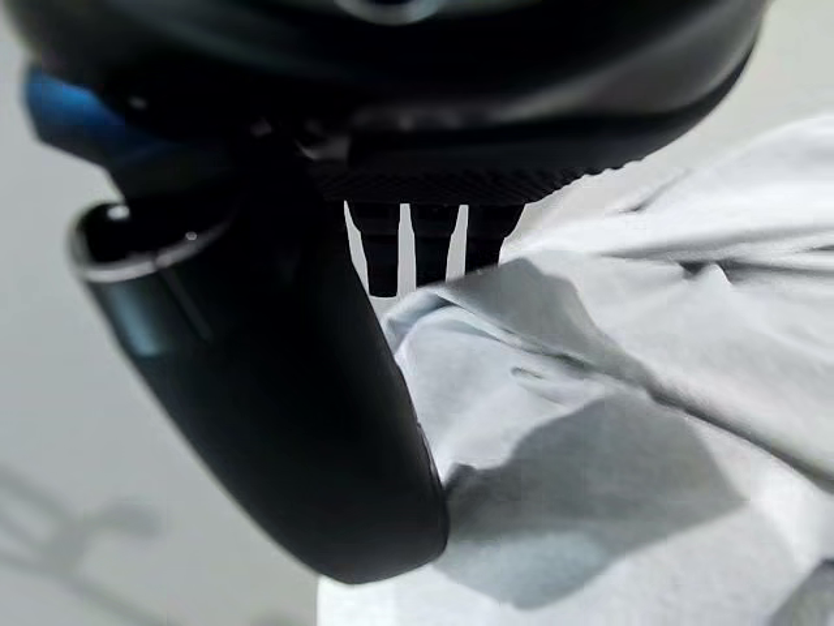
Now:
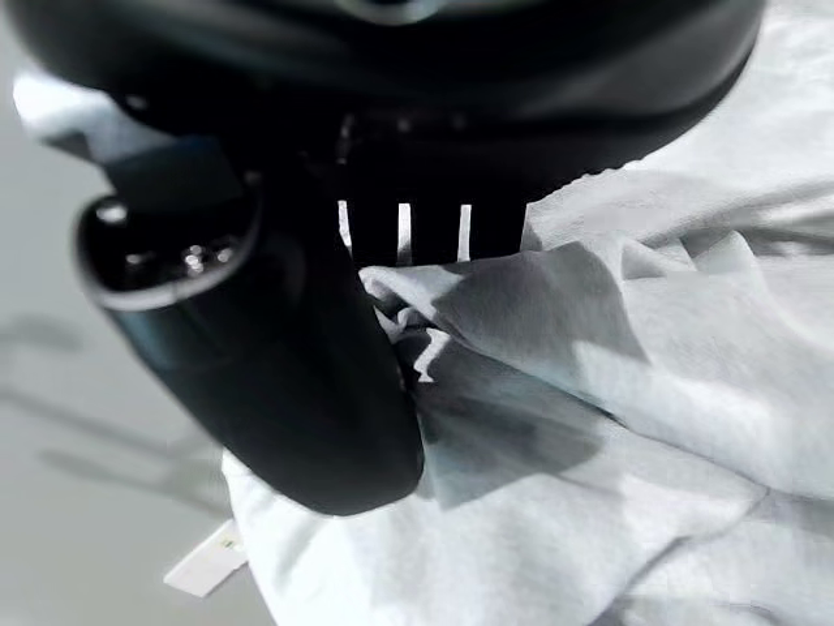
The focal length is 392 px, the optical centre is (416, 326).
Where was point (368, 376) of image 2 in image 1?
on the gripper
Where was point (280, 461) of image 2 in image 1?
on the gripper
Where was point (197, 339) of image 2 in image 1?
on the gripper
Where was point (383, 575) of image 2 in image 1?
out of view
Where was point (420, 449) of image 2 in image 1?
on the gripper
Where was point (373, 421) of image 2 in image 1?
on the gripper
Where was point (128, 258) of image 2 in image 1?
on the gripper
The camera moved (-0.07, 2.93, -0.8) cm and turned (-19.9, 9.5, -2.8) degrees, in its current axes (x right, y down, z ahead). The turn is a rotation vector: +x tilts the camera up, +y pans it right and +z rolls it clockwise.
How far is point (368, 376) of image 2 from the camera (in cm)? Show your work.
Match in image 1: it moves with the camera, so can't triangulate
Estimated depth ≈ 7.0 cm
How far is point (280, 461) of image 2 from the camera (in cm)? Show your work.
Match in image 1: it moves with the camera, so can't triangulate
Estimated depth ≈ 7.2 cm
